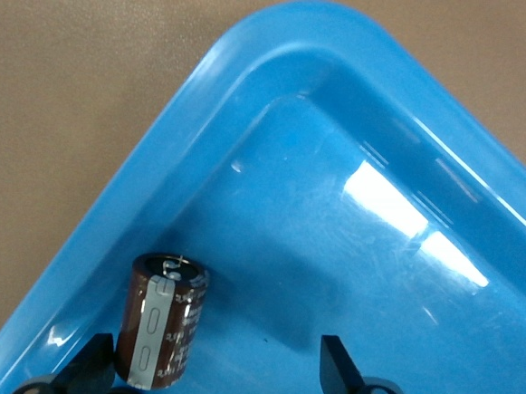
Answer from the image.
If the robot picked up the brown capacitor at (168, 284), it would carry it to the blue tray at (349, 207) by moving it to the right in the frame.
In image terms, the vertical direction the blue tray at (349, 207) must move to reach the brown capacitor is down.
